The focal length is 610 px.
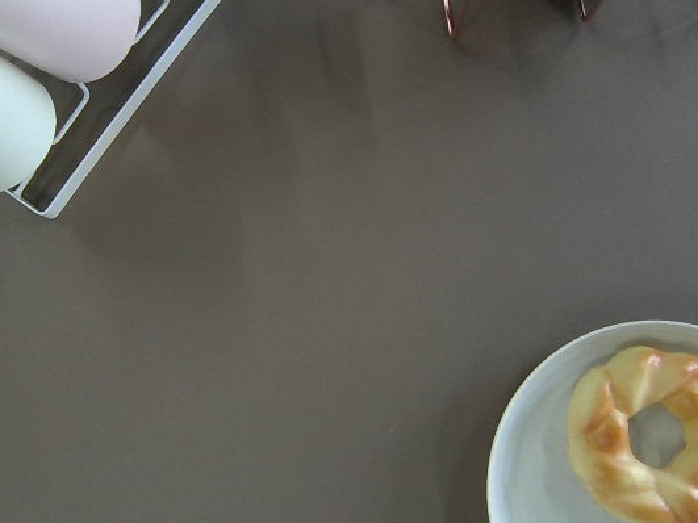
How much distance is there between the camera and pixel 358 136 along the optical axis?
0.407m

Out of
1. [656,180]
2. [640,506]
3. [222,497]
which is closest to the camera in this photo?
[640,506]

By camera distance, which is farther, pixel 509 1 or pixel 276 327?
pixel 509 1

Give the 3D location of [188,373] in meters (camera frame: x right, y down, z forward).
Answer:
(-0.102, 0.072, 0.387)

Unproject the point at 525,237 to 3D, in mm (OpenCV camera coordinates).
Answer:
(113, -16, 396)

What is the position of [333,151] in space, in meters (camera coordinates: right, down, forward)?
(-0.011, -0.073, 0.406)

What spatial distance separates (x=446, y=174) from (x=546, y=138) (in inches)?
2.73

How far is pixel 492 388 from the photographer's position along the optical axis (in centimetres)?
38.4

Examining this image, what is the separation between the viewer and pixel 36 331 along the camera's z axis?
1.284 feet

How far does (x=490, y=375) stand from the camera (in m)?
0.385

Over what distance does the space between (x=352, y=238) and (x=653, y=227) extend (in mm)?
191

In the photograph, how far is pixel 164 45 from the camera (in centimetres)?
41.5

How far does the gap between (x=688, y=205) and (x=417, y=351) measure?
0.645 ft

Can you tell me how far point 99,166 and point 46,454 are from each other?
0.623 feet

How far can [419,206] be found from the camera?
0.400 metres

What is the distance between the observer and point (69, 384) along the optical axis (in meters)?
0.386

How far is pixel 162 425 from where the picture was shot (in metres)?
0.382

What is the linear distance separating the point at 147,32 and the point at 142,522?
32.2 cm

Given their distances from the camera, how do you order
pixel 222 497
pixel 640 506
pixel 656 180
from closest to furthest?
pixel 640 506
pixel 222 497
pixel 656 180

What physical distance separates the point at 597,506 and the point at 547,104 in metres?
0.254

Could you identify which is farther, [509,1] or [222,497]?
[509,1]

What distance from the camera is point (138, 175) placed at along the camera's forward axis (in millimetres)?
406
